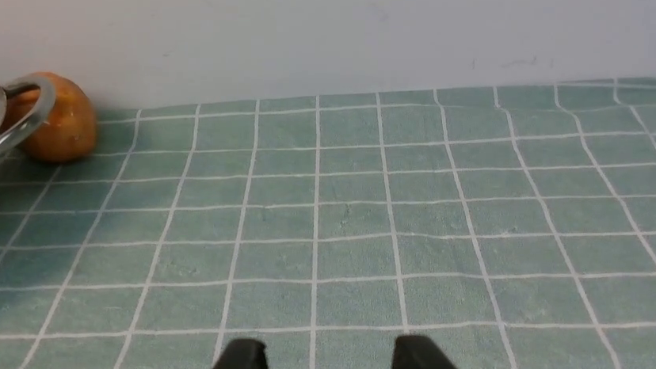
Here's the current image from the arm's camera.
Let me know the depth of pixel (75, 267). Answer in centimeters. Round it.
Somewhere near 42 centimeters.
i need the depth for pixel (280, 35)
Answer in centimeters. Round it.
It's roughly 57 centimeters from the lens.
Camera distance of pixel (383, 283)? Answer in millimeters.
Close to 396 millimeters.
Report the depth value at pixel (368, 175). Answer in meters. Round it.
Approximately 0.50 meters.
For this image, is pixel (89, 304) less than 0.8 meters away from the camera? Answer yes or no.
Yes.
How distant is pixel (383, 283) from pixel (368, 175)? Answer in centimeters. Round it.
Just about 12 centimeters.
